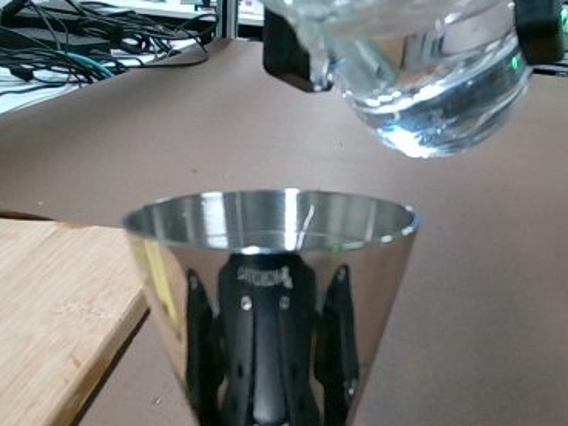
Work out how far the point at (278, 2) is from the camera's viewpoint. Measure in cm. 17.8
Can the camera see the small cone-shaped metal cup right now? (Y/N) Y
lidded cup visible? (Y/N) N
